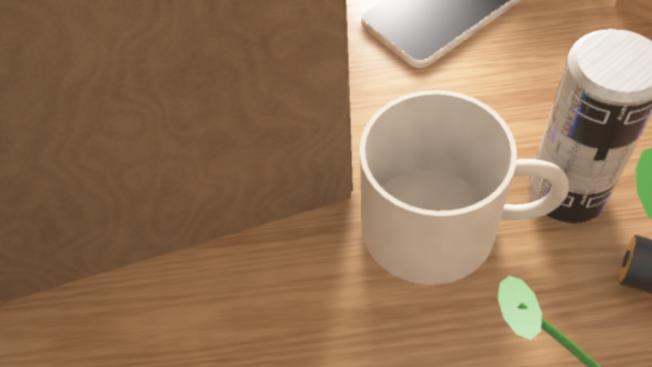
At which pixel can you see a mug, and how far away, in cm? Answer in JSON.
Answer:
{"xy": [441, 174], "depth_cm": 53.9}

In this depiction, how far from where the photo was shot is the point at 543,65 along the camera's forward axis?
0.595 metres

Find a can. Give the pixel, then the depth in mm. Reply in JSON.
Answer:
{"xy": [599, 118], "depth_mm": 421}

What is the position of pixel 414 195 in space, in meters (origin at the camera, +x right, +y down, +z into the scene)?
(0.062, 0.008, 0.530)

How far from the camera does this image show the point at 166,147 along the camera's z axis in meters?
0.428

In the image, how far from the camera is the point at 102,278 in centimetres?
51.0

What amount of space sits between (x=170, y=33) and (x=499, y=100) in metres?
0.298

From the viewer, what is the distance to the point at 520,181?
537mm

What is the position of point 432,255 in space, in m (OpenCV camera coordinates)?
(0.065, 0.044, 0.462)

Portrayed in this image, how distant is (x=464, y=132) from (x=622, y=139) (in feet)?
0.322

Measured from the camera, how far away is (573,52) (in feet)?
1.394

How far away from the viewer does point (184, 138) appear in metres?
0.427

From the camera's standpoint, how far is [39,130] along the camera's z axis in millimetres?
386

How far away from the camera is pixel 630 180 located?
20.97 inches

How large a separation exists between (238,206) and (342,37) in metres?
0.149
